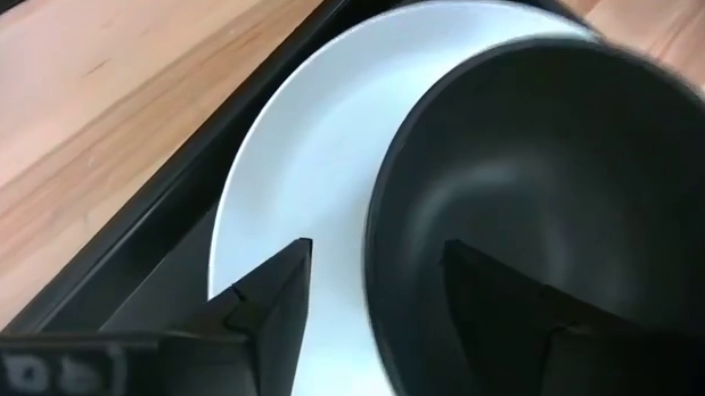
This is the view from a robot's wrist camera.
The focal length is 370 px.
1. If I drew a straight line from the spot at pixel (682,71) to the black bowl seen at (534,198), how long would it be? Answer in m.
Approx. 0.183 metres
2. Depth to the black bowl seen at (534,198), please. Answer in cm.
Approx. 15.0 centimetres
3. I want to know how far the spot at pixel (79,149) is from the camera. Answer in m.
Approx. 0.160 metres
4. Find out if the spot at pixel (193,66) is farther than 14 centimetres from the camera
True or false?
True
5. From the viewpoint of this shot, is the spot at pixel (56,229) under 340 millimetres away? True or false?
True
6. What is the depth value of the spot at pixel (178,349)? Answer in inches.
Approx. 1.5 inches
